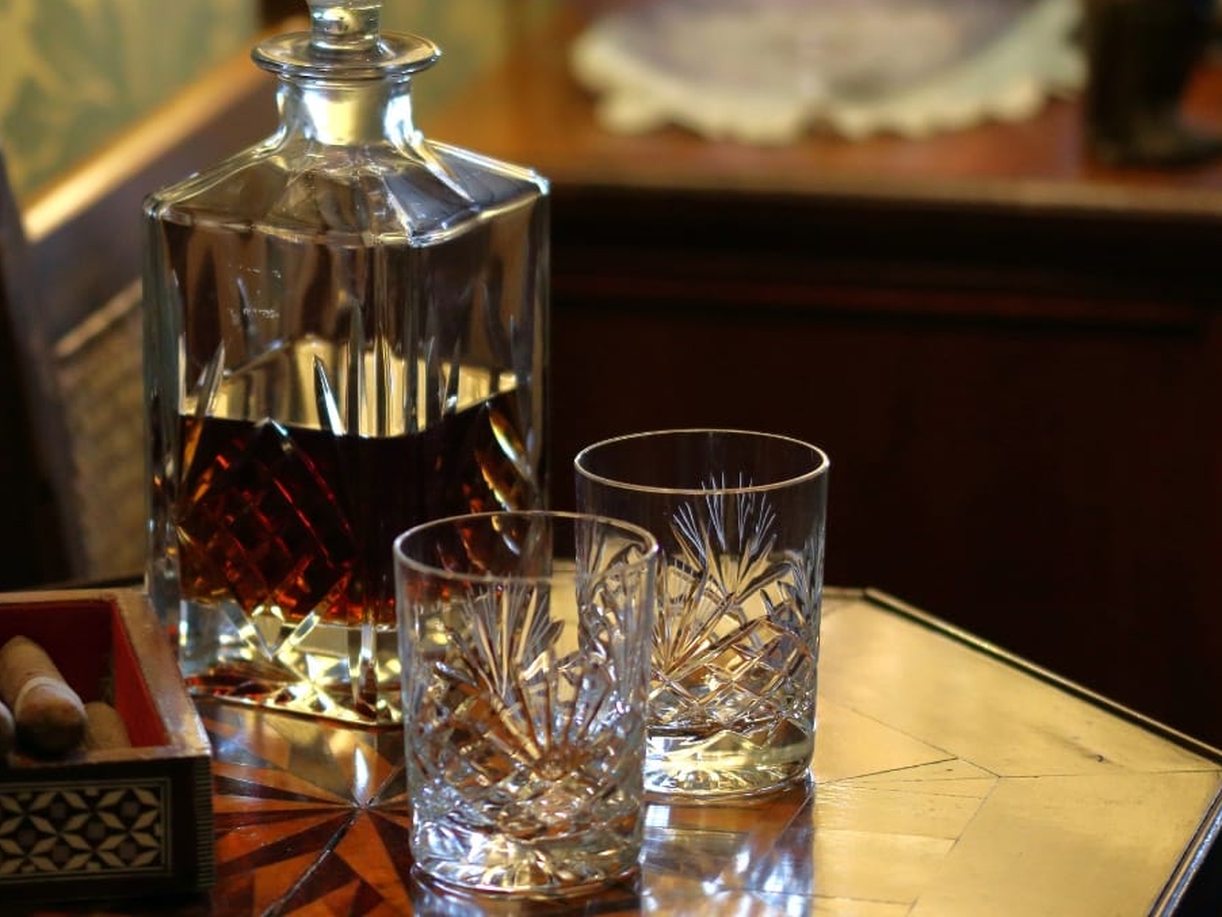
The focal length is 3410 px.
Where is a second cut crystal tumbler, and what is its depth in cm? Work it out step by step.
Position in the image: (527, 698)
Endpoints: (527, 512), (527, 893)
Size in the image = 893 - 512 = 381 px
Physical size ≈ 11.4 cm
Depth = focal length * physical size / size in the image = 3410 * 11.4 / 381 = 102.0 cm
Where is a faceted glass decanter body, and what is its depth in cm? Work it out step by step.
Position in the image: (335, 386)
Endpoints: (267, 703), (398, 79)
Size in the image = sqrt((398 - 267)^2 + (703 - 79)^2) = 638 px
Physical size ≈ 21.6 cm
Depth = focal length * physical size / size in the image = 3410 * 21.6 / 638 = 115.4 cm
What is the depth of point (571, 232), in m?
1.834
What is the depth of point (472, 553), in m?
1.052
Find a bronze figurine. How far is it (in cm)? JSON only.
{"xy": [1148, 20], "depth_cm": 177.9}
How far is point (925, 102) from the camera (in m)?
1.919
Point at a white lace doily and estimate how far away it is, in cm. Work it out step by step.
Position in the image: (793, 99)
Endpoints: (573, 75), (1081, 64)
Size in the image = sqrt((1081 - 573)^2 + (75 - 64)^2) = 508 px
Physical size ≈ 28.5 cm
Depth = focal length * physical size / size in the image = 3410 * 28.5 / 508 = 191.3 cm
